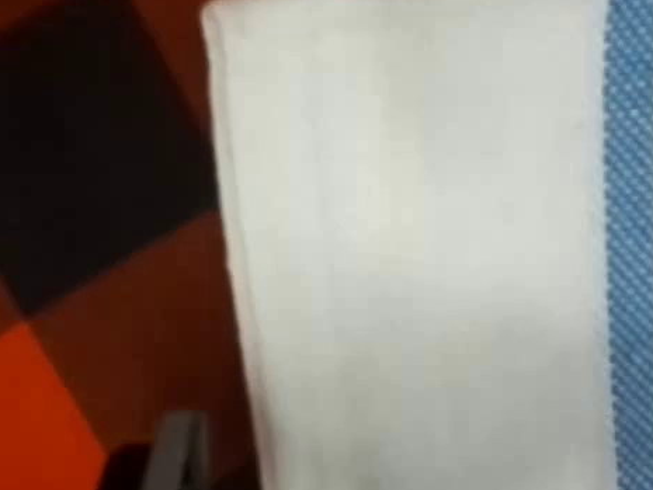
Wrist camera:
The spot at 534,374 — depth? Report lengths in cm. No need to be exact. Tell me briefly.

The camera sees the spot at 534,374 at a depth of 19cm.

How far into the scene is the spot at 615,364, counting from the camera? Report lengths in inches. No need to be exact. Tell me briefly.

The camera sees the spot at 615,364 at a depth of 7in.

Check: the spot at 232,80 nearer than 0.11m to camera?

nope

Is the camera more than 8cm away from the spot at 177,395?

yep

